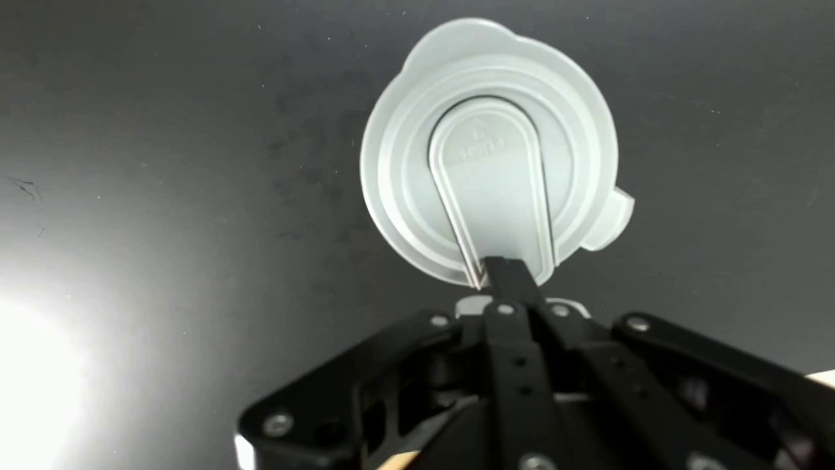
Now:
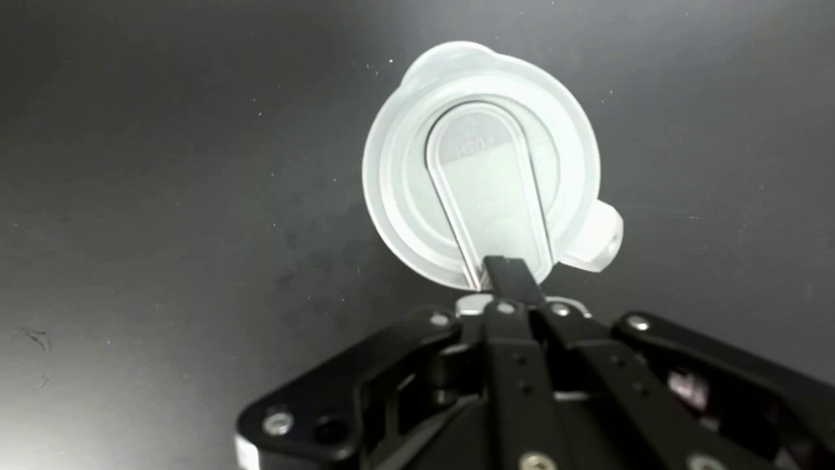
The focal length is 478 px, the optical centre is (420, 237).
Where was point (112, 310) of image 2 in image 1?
[98, 165]
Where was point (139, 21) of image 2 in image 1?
out of view
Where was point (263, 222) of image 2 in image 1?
[250, 84]
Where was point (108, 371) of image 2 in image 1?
[102, 225]
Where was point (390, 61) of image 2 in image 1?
out of view
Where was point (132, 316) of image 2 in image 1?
[120, 174]
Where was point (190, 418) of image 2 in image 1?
[187, 274]
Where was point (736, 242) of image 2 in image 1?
[750, 144]
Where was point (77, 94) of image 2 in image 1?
out of view
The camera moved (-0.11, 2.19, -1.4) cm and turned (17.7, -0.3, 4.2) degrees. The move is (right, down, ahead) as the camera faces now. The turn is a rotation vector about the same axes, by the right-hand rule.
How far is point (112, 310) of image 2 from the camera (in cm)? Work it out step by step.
In image 1: (98, 165)
Lens distortion: small
Without the rotation = (98, 165) rotated by (-17.7, 0.3, -4.2) degrees = (100, 338)
Disparity in y = 338 - 310 = 28 px
Pixels from centre = 338 - 237 = 101 px
Depth = (focal length · move down - pixels from centre · move ahead) / disparity = (478 · 2.19 - 101 · (-1.4)) / 28 = (1046.82 - (-141.4)) / 28 = 1188.22 / 28 = 42.4 cm
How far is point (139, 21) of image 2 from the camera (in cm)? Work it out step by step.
In image 1: out of view, so can't triangulate
Depth ≈ 40.9 cm
